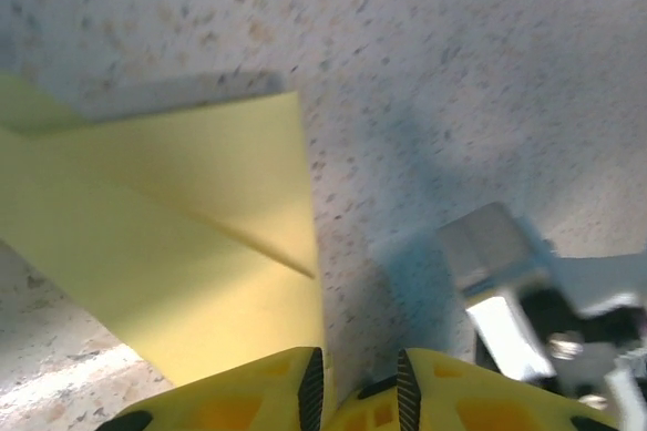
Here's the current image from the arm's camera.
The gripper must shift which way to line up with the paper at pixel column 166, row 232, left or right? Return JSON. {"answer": "left"}
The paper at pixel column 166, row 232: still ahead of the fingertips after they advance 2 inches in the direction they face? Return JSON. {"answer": false}
